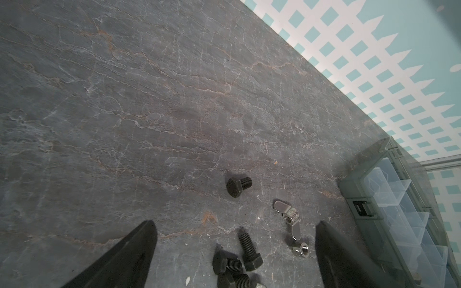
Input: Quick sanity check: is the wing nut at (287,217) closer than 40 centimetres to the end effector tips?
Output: yes
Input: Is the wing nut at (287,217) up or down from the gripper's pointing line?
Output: down
